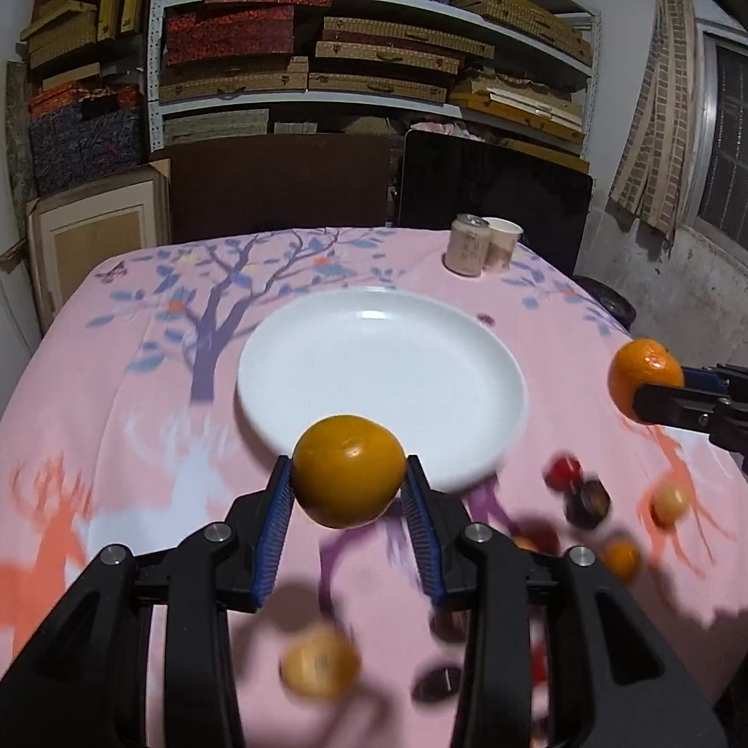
**Question:** Compared with the yellow-orange fruit @ (349, 469), is the empty white plate @ (381, 369) closer to the camera or farther from it?
**Answer:** farther

**Question:** With the gripper camera view in mind, would the yellow-orange fruit @ (349, 469) be wider than 70 mm?
**Answer:** no

